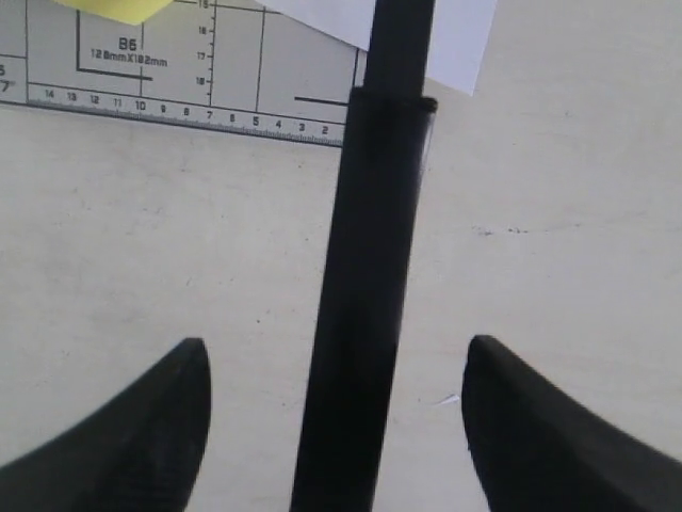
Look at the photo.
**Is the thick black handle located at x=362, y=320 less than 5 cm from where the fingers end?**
yes

